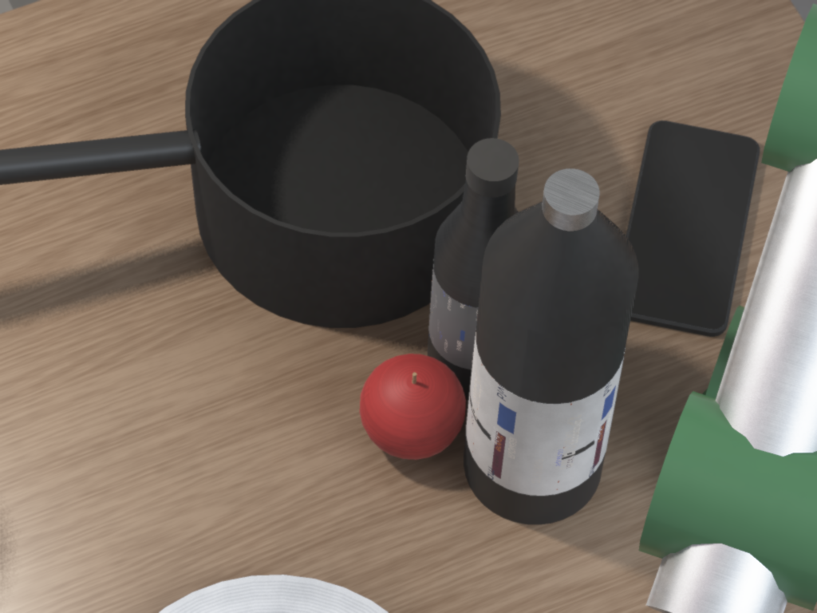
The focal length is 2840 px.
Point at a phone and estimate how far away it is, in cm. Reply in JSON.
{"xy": [690, 225], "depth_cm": 188.5}
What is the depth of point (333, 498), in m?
1.781
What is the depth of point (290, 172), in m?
1.902
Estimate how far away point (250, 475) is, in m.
1.788
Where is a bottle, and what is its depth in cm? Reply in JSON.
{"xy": [548, 353], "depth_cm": 159.5}
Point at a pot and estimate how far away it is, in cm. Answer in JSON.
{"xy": [317, 152], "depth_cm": 191.1}
